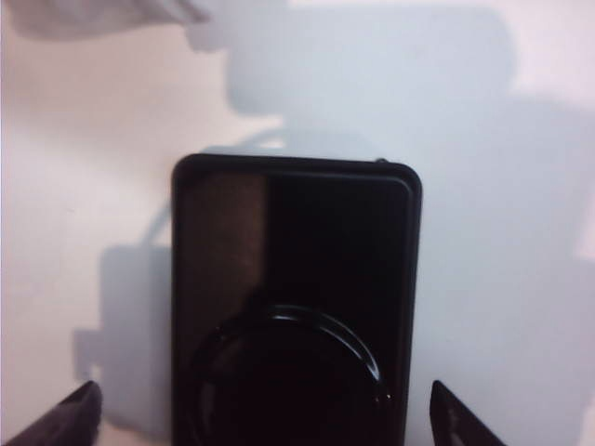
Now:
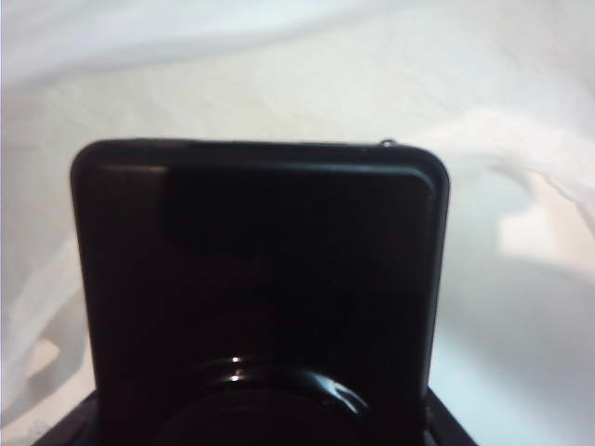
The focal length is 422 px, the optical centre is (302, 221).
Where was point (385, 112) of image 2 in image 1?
out of view
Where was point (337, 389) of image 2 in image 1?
moved
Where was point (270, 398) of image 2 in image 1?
moved
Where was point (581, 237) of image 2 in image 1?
out of view
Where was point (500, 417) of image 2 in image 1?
[67, 187]
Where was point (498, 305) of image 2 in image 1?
[31, 53]
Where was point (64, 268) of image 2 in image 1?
out of view
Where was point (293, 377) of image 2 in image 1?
moved
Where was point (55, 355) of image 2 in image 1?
out of view
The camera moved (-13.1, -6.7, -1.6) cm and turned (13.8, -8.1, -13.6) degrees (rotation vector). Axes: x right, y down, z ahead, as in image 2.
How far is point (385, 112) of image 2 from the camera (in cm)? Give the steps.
In image 1: out of view, so can't triangulate
Depth by eye ≈ 18.5 cm
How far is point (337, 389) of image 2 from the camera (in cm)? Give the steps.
In image 1: it moved, so can't triangulate
Depth by eye ≈ 8.1 cm
